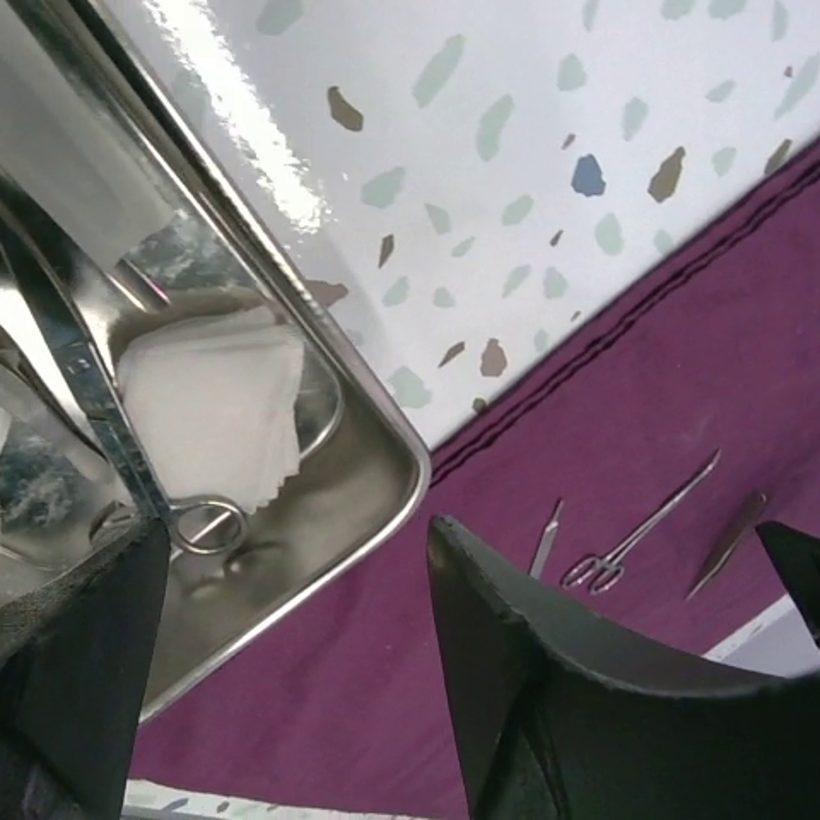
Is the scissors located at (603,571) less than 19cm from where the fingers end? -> nope
